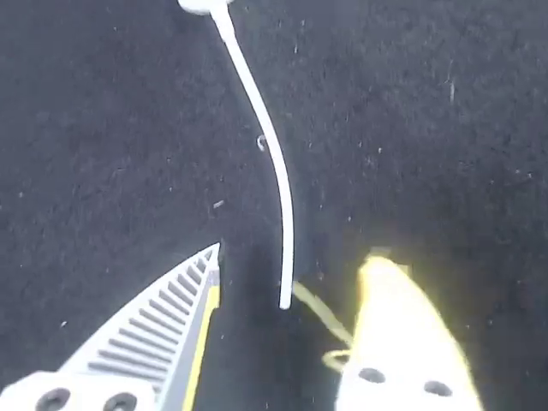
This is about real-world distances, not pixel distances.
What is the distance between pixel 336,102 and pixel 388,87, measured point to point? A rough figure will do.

2 cm

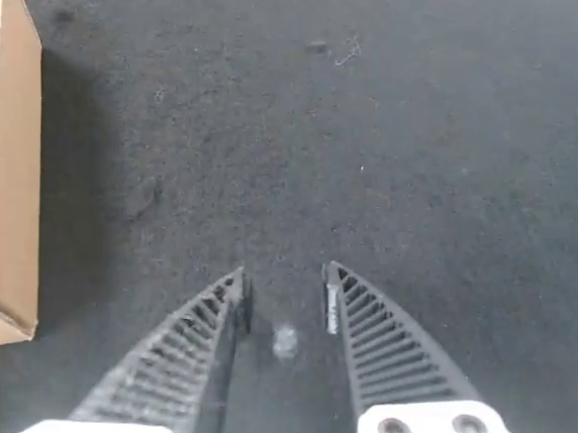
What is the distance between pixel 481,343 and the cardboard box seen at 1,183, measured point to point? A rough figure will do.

18 cm

